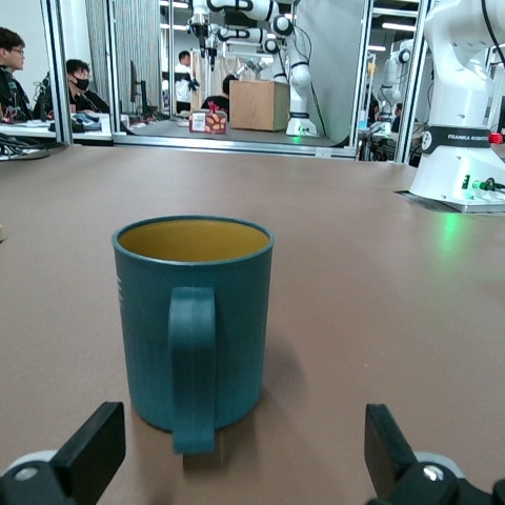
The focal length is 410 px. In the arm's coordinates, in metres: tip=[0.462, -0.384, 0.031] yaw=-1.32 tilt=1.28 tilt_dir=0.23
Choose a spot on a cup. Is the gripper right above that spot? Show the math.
Cup: pixel (193, 273)
Going straight down, the gripper lands at: (245, 485)
Gap right in the image ≈ -0.026 m
Gap up in the image ≈ 0.030 m
Image right, in the arm's axes = (cos(yaw), sin(yaw)) = (cos(-1.32), sin(-1.32)) = (0.248, -0.969)
Image up, in the arm's axes = (-sin(yaw), cos(yaw)) = (0.969, 0.248)
Move = gap right × image right + gap up × image up = -0.026 × (0.248, -0.969) + 0.030 × (0.969, 0.248) = (0.023, 0.033) m
New position = tip + move = (0.462, -0.384) + (0.023, 0.033) = (0.485, -0.351) m
Length of the move = √(0.023² + 0.033²) = 0.040 m
Lined up (within 0.02 m)? 0.040 ≥ 0.02, so no
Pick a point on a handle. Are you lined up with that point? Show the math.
Handle: pixel (193, 304)
Going straight down, the gripper lands at: (245, 485)
Gap right in the image ≈ -0.024 m
Gap up in the image ≈ 0.016 m
Image right, in the arm's axes = (cos(yaw), sin(yaw)) = (cos(-1.32), sin(-1.32)) = (0.248, -0.969)
Image up, in the arm's axes = (-sin(yaw), cos(yaw)) = (0.969, 0.248)
Move = gap right × image right + gap up × image up = -0.024 × (0.248, -0.969) + 0.016 × (0.969, 0.248) = (0.010, 0.027) m
New position = tip + move = (0.462, -0.384) + (0.010, 0.027) = (0.472, -0.357) m
Length of the move = √(0.010² + 0.027²) = 0.029 m
Lined up (within 0.02 m)? 0.029 ≥ 0.02, so no
